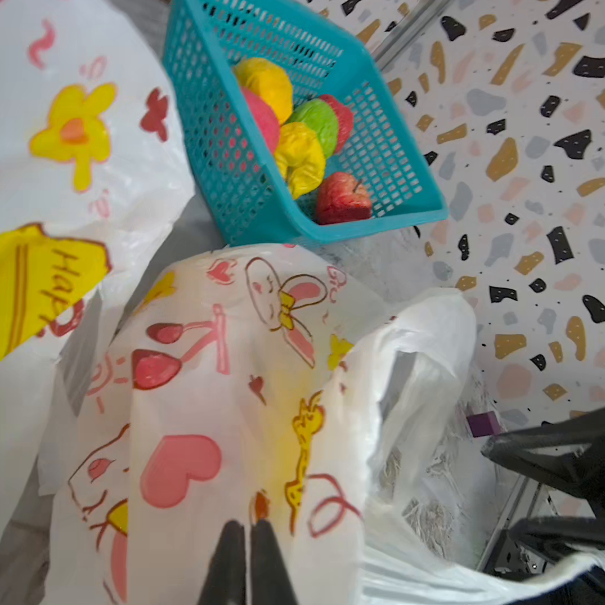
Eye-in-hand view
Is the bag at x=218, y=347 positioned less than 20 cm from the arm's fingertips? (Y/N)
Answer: Y.
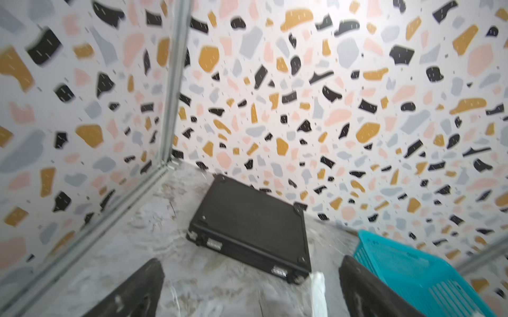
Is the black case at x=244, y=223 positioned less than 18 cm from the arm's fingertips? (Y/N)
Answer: N.
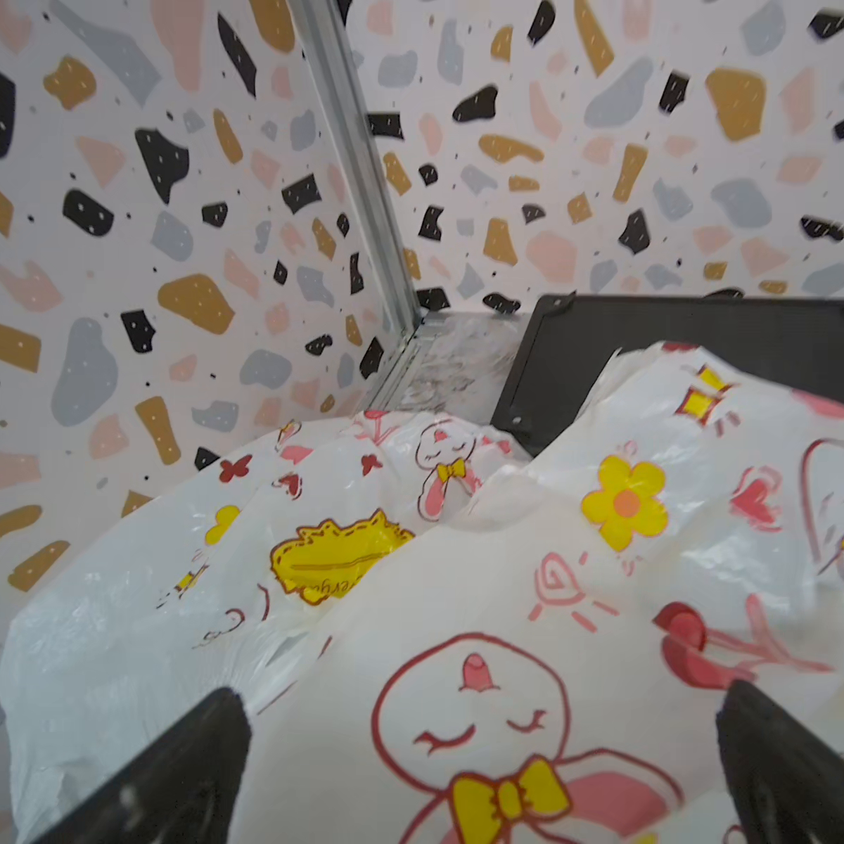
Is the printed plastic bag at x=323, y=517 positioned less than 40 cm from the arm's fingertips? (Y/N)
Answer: Y.
